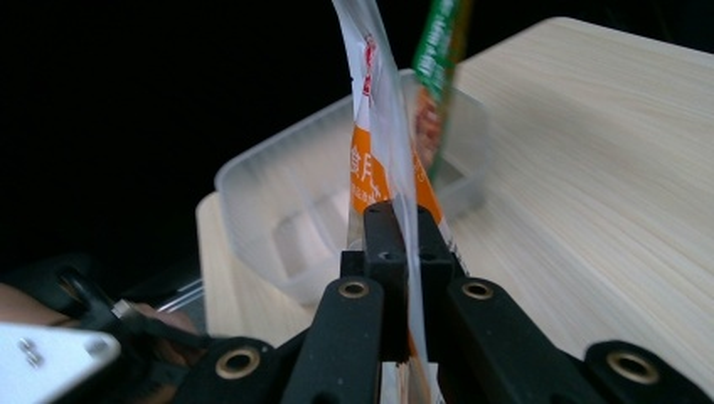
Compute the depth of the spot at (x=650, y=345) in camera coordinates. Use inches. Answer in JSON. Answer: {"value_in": 9.2}
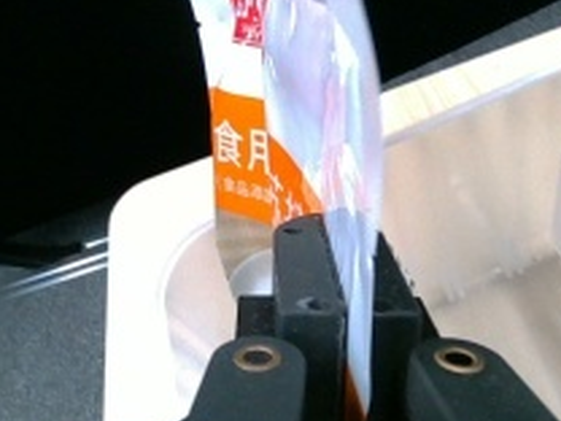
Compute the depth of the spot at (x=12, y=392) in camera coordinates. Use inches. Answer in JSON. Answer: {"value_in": 41.5}
